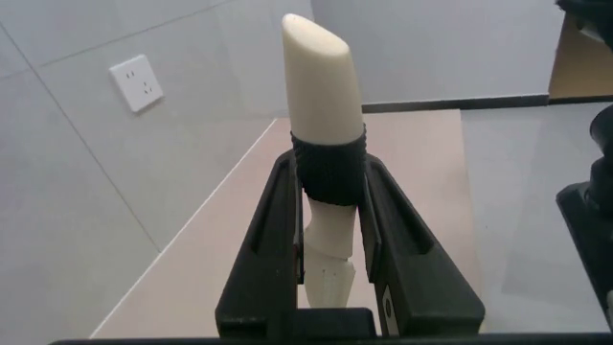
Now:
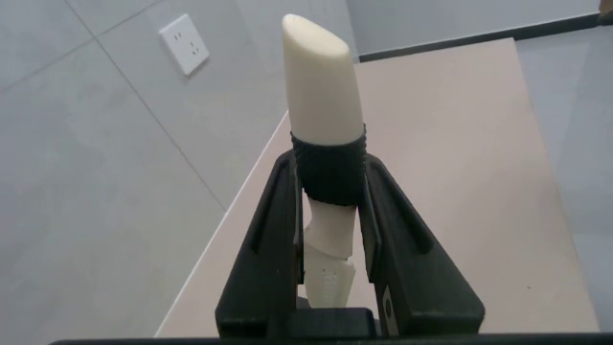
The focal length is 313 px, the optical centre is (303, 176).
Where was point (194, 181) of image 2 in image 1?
[127, 218]
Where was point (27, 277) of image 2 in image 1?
out of view
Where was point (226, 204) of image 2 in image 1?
[161, 244]
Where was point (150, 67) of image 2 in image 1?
[94, 101]
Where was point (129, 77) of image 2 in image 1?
[67, 109]
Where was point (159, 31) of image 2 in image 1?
[109, 68]
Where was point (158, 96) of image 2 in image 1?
[98, 130]
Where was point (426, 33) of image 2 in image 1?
[396, 93]
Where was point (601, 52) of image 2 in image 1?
[547, 128]
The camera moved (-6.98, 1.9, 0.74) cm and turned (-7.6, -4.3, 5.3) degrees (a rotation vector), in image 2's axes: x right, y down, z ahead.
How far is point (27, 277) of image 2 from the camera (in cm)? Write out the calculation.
Match in image 1: out of view, so can't triangulate
Estimated depth ≈ 37.0 cm
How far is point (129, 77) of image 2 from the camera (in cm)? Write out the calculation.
Match in image 1: (67, 109)
Lens distortion: small
Without the rotation = (67, 109) rotated by (7.6, 4.3, -5.3) degrees = (88, 90)
Parallax in x = 88 − 129 = -41 px
Pixels from centre = 88 − 303 = -215 px
Depth = (focal length × move right − pixels from centre × move ahead) / parallax = (313 × (-6.98) − (-215) × 0.74) / (-41) = (-2184.74 − (-159.1)) / (-41) = -2025.64 / (-41) = 49.4 cm
